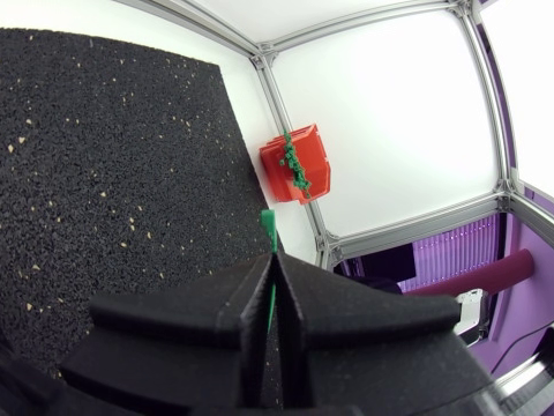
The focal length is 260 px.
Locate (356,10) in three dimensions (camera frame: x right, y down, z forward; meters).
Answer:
(0.247, -0.596, 0.608)

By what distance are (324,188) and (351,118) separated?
13.03 inches

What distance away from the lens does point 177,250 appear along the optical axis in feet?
0.81

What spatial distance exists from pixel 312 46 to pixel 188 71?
1.789 ft

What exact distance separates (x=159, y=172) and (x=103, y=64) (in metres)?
0.13

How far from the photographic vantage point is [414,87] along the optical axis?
2.265 ft

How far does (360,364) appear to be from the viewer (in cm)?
3.5

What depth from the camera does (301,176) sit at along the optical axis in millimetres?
476

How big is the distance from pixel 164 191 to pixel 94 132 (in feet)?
0.32

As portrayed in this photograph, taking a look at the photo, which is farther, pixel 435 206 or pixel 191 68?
pixel 435 206

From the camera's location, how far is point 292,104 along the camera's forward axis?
0.80 m

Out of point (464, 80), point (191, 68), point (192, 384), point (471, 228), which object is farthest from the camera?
point (471, 228)

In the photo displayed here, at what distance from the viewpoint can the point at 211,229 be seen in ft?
1.04

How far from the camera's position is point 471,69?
1.994 ft

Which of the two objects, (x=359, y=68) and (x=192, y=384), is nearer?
(x=192, y=384)

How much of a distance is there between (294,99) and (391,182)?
424 mm

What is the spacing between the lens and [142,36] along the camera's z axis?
25.9cm

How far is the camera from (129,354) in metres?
0.03

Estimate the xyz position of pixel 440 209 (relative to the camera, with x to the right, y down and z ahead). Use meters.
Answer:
(0.581, 0.016, 0.805)

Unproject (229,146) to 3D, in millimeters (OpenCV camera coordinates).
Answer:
(-78, -100, 414)

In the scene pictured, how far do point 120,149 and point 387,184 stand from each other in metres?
0.81

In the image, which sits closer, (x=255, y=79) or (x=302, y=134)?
(x=302, y=134)

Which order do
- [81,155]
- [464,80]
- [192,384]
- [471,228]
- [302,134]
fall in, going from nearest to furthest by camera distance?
1. [192,384]
2. [81,155]
3. [302,134]
4. [464,80]
5. [471,228]
